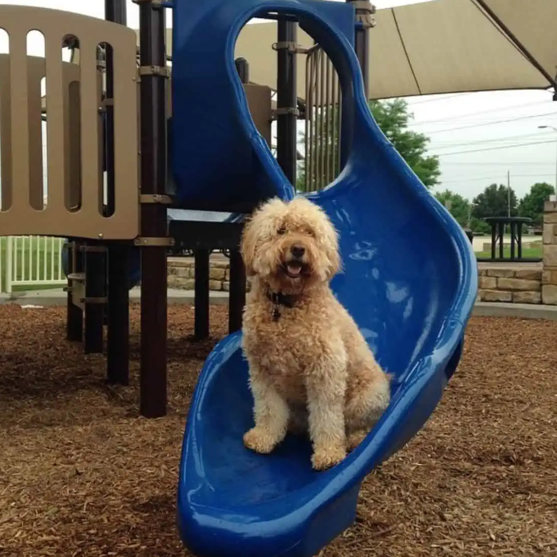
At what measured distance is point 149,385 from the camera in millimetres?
3979

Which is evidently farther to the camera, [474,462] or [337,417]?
[474,462]

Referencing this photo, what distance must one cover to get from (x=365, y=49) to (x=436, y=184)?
3793 centimetres

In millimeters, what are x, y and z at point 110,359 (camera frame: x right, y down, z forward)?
(-1201, 580, 4724)

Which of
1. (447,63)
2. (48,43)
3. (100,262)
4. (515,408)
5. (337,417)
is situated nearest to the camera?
(337,417)

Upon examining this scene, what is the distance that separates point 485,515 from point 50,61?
3.22 m

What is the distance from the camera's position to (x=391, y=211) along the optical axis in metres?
3.15

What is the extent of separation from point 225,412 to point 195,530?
72 centimetres

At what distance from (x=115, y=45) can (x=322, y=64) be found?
65.2 inches

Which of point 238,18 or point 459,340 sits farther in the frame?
point 238,18

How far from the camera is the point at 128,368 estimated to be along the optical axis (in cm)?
473

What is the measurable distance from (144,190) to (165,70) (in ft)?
2.34

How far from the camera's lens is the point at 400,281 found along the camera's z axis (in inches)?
116

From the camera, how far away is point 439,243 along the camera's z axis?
9.43 feet

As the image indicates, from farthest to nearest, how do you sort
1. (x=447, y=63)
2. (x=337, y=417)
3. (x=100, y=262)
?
1. (x=447, y=63)
2. (x=100, y=262)
3. (x=337, y=417)

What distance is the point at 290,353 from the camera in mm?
2330

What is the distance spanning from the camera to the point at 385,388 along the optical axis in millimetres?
2408

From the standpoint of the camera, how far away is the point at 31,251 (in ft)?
34.4

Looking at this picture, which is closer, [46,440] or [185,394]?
[46,440]

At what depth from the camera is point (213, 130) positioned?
3.62 m

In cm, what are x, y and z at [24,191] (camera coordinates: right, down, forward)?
(-141, -48, 366)

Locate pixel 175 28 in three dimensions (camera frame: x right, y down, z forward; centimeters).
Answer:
(-56, -135, 356)

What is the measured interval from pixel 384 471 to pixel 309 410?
105 cm
